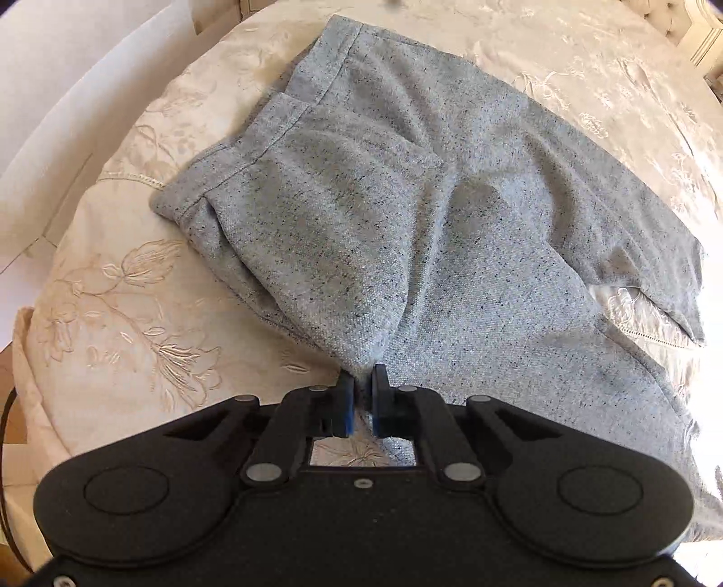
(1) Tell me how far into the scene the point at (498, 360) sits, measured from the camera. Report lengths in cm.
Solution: Somewhere near 22 centimeters.
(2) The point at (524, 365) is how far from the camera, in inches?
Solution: Roughly 9 inches from the viewpoint.
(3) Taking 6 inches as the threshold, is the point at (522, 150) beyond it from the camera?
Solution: Yep.
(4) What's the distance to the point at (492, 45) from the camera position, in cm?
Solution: It's roughly 38 centimeters from the lens.
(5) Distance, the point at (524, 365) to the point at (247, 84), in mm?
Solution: That's roughly 372 millimeters.
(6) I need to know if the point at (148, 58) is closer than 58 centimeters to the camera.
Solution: Nope.
